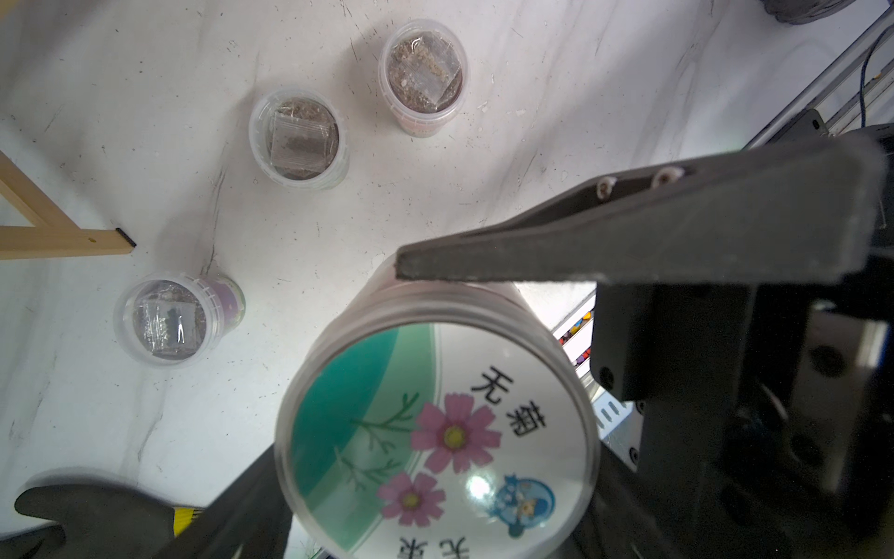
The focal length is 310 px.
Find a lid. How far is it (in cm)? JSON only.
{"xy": [436, 449], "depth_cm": 7.7}
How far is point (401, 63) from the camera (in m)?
0.237
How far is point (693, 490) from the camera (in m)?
0.086
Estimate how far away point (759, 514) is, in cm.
6.6
